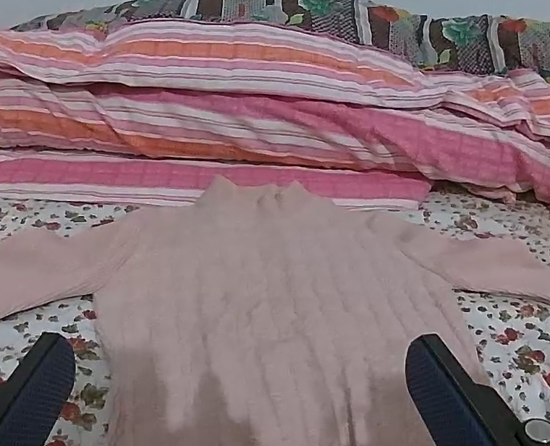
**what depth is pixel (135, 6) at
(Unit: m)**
0.695m

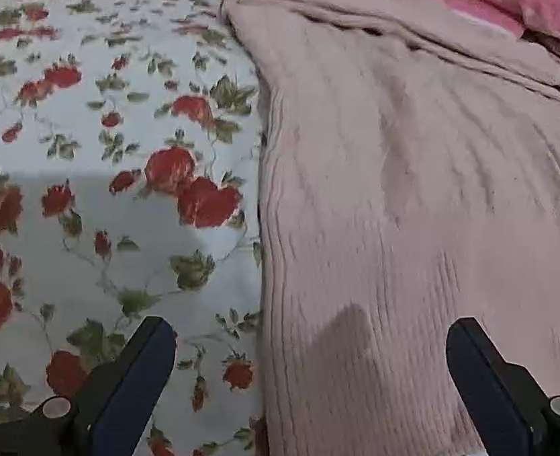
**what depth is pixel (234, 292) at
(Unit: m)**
0.148m

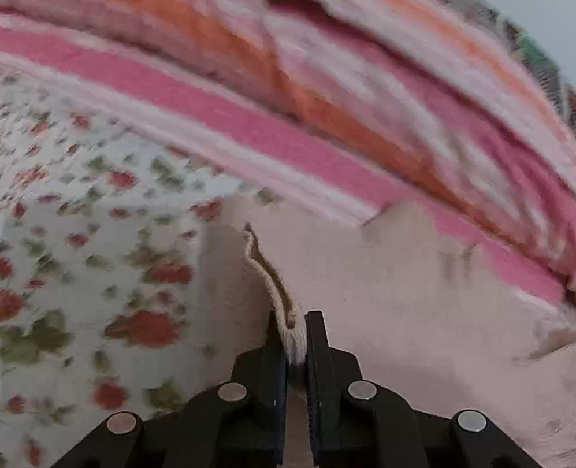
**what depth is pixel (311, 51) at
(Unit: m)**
0.296m

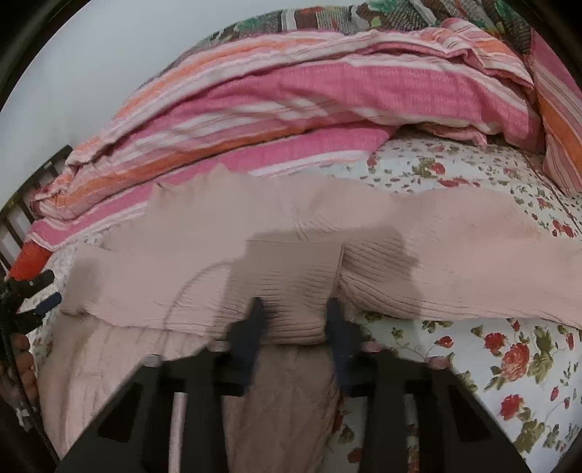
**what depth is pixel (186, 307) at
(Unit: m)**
0.140m

